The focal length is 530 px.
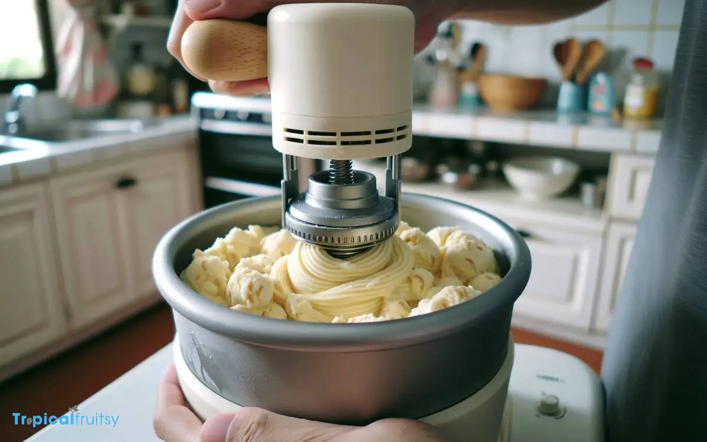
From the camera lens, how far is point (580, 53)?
2133 mm

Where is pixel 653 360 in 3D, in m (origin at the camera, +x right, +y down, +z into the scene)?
(0.30, 0.14, 0.52)

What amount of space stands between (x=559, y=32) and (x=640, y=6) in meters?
0.31

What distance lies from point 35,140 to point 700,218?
7.31 ft

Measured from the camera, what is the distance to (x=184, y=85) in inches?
104

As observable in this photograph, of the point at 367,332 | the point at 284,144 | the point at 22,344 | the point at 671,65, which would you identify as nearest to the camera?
the point at 367,332

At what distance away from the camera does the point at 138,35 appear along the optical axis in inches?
106

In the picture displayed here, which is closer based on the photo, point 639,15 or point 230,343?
point 230,343

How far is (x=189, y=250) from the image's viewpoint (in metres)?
0.55

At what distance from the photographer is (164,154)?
2.14 meters

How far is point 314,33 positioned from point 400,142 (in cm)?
10

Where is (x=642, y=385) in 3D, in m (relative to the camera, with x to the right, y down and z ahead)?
(0.29, 0.17, 0.54)

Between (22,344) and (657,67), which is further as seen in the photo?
(657,67)

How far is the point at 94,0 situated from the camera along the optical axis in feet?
7.55

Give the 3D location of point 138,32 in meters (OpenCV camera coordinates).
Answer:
(-1.10, -0.97, 2.70)

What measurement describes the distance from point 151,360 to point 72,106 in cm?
220

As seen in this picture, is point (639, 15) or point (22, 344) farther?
point (639, 15)

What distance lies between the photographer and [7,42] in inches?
83.7

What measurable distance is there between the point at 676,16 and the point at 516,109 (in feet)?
2.19

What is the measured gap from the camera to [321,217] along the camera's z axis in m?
0.45

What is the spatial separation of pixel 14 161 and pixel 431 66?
5.93 feet

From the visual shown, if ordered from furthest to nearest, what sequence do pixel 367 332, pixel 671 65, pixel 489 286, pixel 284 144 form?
pixel 671 65 > pixel 489 286 > pixel 284 144 > pixel 367 332

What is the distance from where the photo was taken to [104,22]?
243cm
